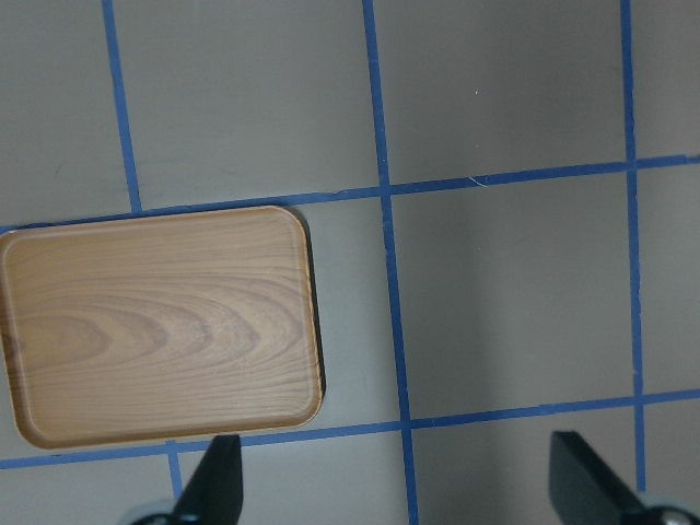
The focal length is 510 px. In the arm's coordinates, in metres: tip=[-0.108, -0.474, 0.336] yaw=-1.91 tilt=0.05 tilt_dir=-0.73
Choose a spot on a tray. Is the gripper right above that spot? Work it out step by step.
Tray: pixel (154, 327)
Where the gripper would land: (361, 298)
Error right in the image ≈ -0.208 m
Error up in the image ≈ -0.024 m
Image right, in the arm's axes = (cos(yaw), sin(yaw)) = (cos(-1.91), sin(-1.91)) = (-0.333, -0.943)
Image up, in the arm's axes = (-sin(yaw), cos(yaw)) = (0.943, -0.333)
Move = error right × image right + error up × image up = -0.208 × (-0.333, -0.943) + (-0.024) × (0.943, -0.333) = (0.047, 0.204) m
Target = tip + move = (-0.108, -0.474) + (0.047, 0.204) = (-0.061, -0.270) m
Length of the move = √(0.047² + 0.204²) = 0.209 m
Lined up (within 0.02 m)? 0.209 ≥ 0.02, so no
